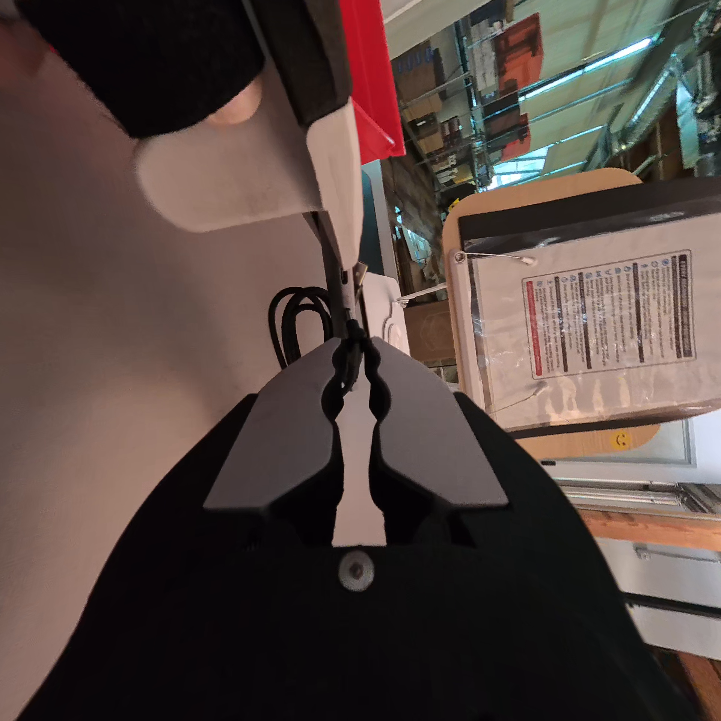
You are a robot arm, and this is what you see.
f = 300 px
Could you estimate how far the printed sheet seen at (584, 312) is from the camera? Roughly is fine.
37 cm
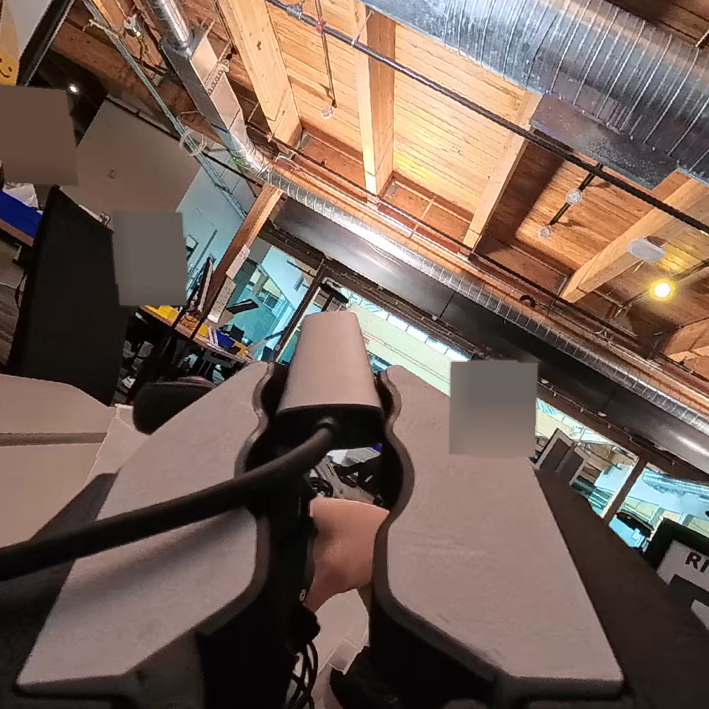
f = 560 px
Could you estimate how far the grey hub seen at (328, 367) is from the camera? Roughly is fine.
12 cm
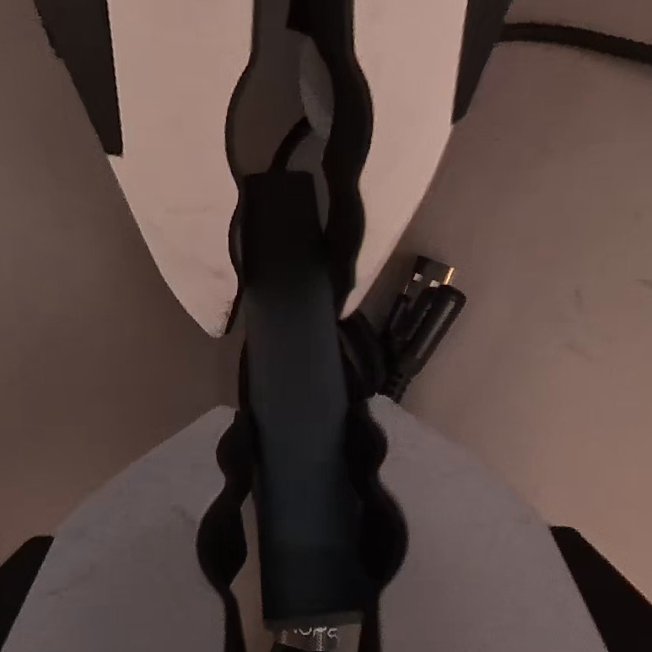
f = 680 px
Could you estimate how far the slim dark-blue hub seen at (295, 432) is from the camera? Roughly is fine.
14 cm
